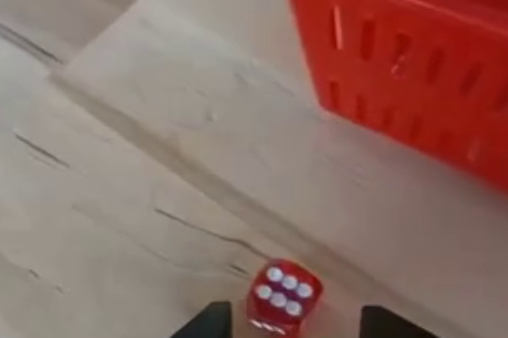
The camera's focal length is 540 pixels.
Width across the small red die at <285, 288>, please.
0.014 metres
